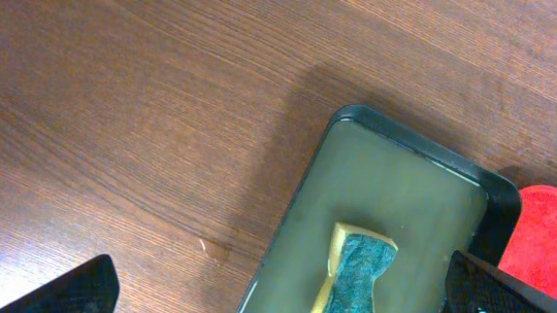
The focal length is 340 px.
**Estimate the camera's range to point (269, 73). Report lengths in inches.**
12.9 in.

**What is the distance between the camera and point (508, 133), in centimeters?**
I'd estimate 33.6 cm.

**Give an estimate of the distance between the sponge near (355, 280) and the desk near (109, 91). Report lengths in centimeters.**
They're about 28.6 cm apart.

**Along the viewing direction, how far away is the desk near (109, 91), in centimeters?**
Looks like 31.9 cm.

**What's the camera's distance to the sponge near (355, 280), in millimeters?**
294 mm or so.

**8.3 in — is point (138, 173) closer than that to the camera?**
no

